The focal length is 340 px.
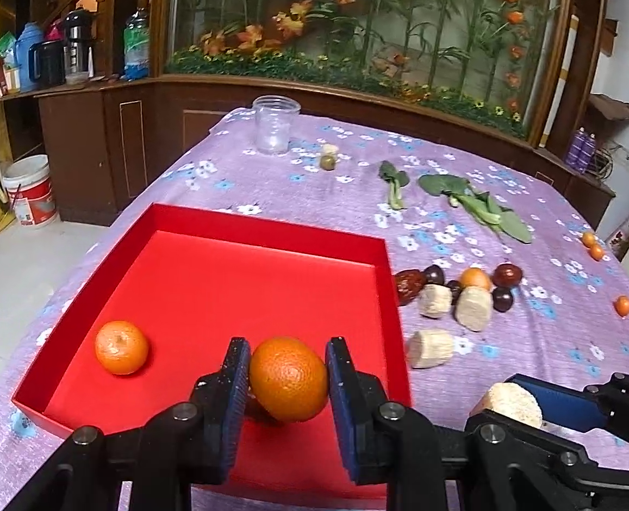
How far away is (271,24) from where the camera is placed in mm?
1128

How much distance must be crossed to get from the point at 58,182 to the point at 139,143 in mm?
517

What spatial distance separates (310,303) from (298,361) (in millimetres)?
171

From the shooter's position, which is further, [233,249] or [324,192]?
[324,192]

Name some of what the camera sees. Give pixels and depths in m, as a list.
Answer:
- red tray (267,231): 0.317 m

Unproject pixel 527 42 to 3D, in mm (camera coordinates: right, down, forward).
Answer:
(1042, -1007, 1109)

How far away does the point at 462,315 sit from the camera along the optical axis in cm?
28.5

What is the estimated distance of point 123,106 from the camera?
1.177m

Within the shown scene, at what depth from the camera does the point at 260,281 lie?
29.0 centimetres

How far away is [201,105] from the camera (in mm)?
1283

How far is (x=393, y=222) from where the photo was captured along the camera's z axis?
0.412m

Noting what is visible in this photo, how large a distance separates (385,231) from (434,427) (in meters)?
0.336

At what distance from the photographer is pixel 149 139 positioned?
4.460ft

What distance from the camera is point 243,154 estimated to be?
51.6 cm

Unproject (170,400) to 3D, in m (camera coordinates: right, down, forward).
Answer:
(-0.090, 0.093, 0.184)

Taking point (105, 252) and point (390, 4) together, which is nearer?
point (105, 252)

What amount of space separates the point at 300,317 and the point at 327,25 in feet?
4.377

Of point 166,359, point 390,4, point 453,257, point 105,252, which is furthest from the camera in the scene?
point 390,4
